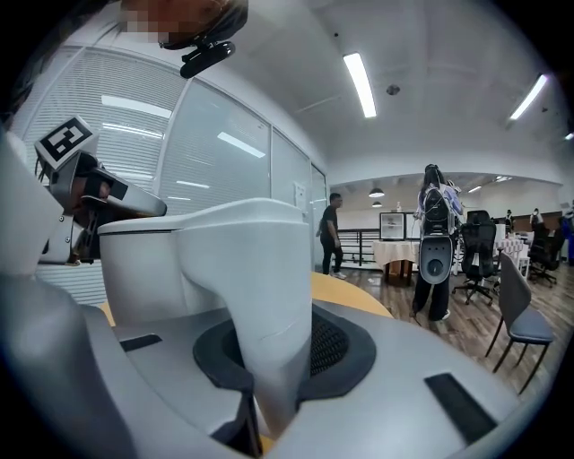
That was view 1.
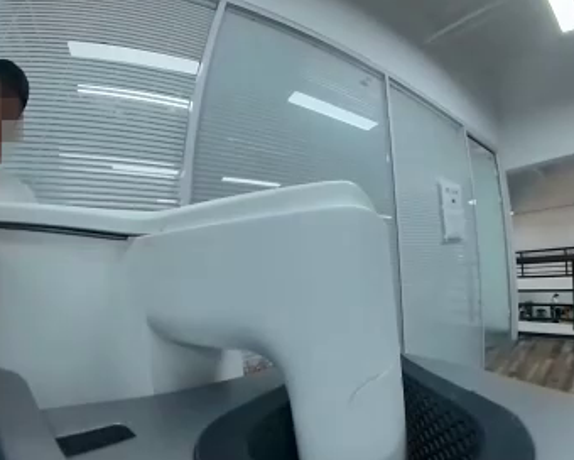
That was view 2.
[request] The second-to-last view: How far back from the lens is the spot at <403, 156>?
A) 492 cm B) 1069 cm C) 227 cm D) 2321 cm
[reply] C
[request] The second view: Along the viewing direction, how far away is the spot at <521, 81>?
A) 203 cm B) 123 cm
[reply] A
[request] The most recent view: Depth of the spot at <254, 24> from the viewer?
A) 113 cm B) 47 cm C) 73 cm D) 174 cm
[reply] A
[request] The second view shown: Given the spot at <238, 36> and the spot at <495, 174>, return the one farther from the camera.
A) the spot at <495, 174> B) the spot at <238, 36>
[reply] A
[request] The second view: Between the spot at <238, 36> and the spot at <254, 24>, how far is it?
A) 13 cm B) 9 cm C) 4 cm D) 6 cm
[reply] A
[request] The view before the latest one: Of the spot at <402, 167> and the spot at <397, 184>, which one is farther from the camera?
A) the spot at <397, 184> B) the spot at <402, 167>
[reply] A
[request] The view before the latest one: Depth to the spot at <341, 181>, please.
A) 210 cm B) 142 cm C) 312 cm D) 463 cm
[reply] C
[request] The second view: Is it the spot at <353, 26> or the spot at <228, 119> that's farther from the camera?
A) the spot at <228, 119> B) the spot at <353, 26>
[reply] B
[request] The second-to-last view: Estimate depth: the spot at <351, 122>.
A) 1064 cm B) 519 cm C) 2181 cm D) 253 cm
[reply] D
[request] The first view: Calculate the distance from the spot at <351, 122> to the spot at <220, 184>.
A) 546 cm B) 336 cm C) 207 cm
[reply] B
